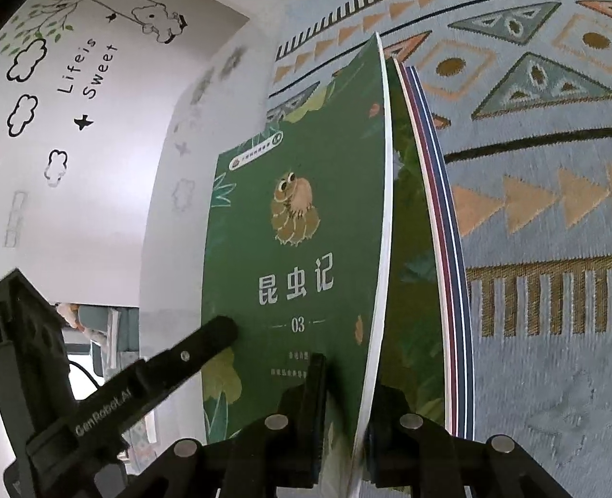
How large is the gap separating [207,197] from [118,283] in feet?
3.960

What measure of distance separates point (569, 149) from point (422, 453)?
0.138m

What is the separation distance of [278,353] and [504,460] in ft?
0.391

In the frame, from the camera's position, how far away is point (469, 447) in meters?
0.058

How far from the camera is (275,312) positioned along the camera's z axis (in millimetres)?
155

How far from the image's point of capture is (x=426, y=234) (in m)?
0.112

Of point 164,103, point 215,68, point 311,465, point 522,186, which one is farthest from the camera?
point 164,103

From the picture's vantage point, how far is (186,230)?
365mm

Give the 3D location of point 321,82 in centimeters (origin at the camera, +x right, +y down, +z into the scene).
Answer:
(0.9, -13.9, 22.1)

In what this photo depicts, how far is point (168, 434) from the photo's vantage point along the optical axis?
36.0 cm

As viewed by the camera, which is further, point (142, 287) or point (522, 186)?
point (142, 287)

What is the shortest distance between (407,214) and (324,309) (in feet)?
0.180

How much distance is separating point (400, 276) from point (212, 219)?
15.6cm

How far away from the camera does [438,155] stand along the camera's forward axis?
133 mm

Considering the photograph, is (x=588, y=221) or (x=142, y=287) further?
(x=142, y=287)

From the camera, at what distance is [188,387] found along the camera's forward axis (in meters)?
0.307

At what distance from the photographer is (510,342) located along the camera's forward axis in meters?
0.099

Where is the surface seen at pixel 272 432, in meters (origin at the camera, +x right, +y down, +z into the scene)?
(-0.010, 0.050, 0.070)

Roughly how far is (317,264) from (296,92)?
181mm

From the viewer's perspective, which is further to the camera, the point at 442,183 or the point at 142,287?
the point at 142,287

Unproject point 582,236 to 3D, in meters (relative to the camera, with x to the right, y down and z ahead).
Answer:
(0.112, -0.010, 0.083)

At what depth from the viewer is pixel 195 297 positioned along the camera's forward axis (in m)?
0.313

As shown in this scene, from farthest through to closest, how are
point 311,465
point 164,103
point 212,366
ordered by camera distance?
1. point 164,103
2. point 212,366
3. point 311,465
